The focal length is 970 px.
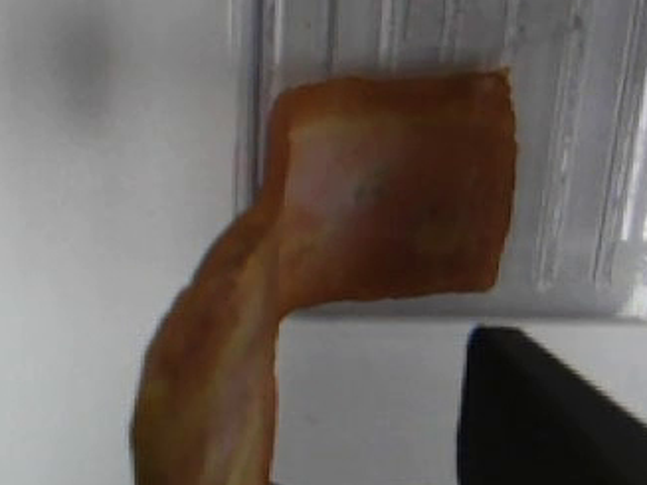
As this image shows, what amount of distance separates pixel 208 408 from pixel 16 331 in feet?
0.324

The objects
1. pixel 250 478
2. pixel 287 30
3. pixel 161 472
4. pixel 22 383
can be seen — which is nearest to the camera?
pixel 161 472

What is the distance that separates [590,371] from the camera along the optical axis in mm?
209

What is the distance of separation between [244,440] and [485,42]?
0.092m

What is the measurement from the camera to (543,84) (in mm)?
182

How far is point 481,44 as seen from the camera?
0.584 feet

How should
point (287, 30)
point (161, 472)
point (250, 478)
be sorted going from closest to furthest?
point (161, 472), point (250, 478), point (287, 30)

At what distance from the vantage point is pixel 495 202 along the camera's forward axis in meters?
0.184

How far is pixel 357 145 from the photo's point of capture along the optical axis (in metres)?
0.176

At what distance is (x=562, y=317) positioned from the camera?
0.666ft

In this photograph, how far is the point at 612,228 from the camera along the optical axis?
0.196m

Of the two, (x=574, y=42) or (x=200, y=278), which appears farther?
(x=574, y=42)

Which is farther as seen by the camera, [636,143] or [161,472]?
[636,143]

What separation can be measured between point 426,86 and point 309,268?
1.55 inches

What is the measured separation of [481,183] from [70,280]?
8.0cm

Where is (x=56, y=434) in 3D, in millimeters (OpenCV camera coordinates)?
(-55, 40, 202)

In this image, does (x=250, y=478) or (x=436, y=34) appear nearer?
(x=250, y=478)

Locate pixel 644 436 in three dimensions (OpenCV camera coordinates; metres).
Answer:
(0.029, 0.018, 0.097)

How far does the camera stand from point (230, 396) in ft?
0.364

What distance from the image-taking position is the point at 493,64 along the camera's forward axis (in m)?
0.180

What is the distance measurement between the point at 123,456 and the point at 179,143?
0.070 meters

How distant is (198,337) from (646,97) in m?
0.116

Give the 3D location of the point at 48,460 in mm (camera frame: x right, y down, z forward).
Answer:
(-57, 45, 204)
